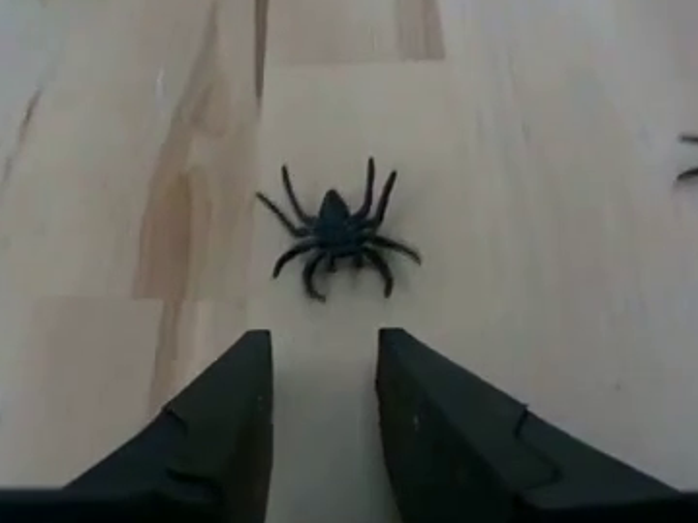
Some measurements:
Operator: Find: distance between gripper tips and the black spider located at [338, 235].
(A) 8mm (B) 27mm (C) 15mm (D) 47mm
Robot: B
